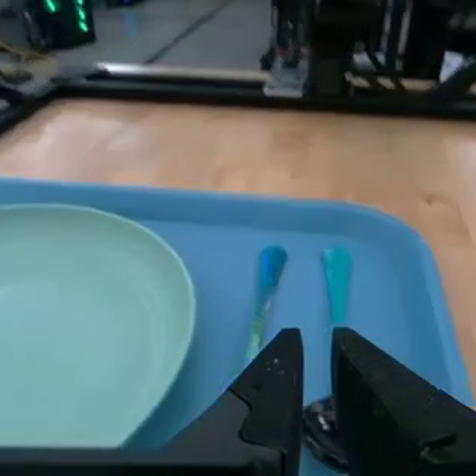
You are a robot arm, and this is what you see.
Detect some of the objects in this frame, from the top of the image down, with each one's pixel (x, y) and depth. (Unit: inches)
- teal handled spoon: [272, 260], 13.9 in
- blue handled utensil: [336, 261], 13.9 in
- teal handled spoon: [321, 430], 9.1 in

